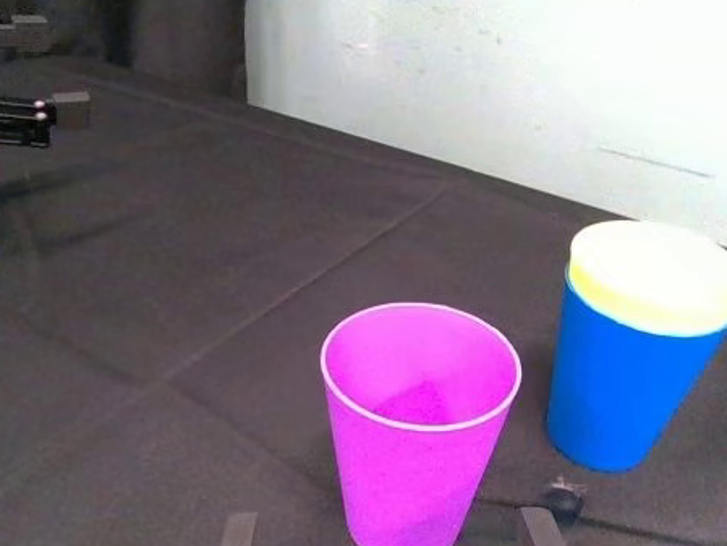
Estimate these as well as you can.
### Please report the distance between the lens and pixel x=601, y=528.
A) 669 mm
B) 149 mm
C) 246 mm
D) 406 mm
C) 246 mm

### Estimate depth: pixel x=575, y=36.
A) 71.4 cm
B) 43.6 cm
A) 71.4 cm

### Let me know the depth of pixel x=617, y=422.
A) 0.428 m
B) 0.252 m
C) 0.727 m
B) 0.252 m

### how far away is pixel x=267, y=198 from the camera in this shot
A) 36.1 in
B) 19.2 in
B) 19.2 in

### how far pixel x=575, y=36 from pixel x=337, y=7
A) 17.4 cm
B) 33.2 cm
B) 33.2 cm

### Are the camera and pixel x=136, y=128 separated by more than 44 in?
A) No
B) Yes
A) No

